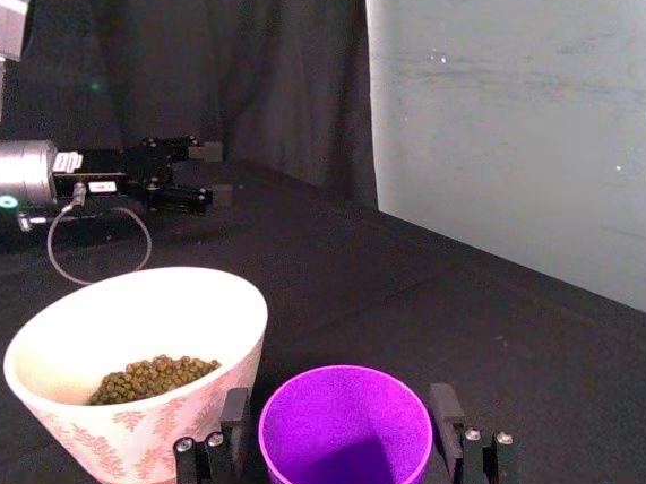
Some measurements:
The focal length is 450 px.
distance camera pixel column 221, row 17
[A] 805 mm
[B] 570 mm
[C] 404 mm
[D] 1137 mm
[A] 805 mm
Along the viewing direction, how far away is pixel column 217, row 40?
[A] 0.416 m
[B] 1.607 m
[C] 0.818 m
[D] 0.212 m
[C] 0.818 m
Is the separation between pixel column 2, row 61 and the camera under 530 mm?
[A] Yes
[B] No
[A] Yes
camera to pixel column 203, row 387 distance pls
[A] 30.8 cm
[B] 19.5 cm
[B] 19.5 cm
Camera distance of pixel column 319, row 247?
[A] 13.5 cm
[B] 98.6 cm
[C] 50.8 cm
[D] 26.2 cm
[C] 50.8 cm
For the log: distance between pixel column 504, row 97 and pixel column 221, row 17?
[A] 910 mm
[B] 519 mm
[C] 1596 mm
[B] 519 mm
